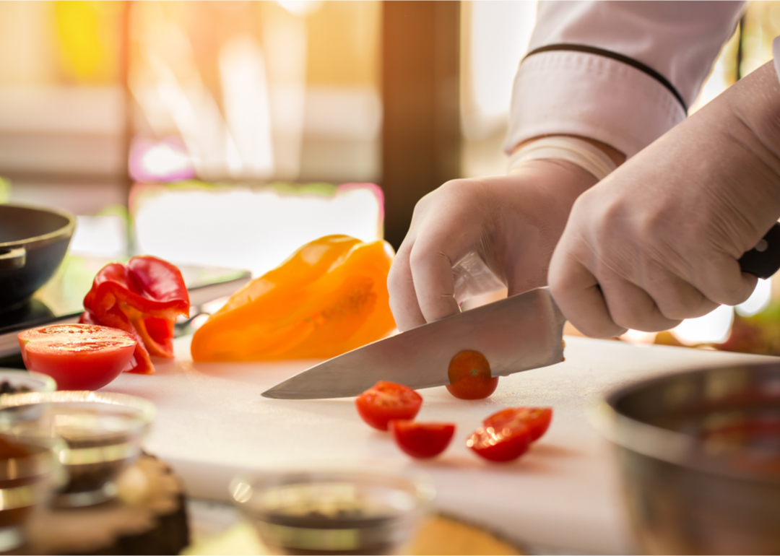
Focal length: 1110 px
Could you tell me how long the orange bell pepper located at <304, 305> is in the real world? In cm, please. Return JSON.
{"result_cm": 12.7}
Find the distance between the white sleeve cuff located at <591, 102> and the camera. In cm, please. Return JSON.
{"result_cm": 65.3}
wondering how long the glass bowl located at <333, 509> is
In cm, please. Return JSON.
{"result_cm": 6.8}
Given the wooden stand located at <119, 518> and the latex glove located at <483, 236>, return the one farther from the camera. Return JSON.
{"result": "latex glove"}
